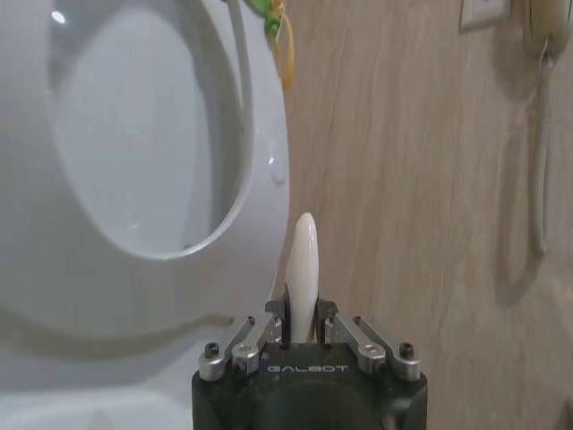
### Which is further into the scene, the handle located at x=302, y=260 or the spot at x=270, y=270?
the spot at x=270, y=270

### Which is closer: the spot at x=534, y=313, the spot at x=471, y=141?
the spot at x=534, y=313

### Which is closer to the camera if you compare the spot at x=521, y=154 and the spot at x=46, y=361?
the spot at x=46, y=361

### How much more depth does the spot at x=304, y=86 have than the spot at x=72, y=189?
0.683 m

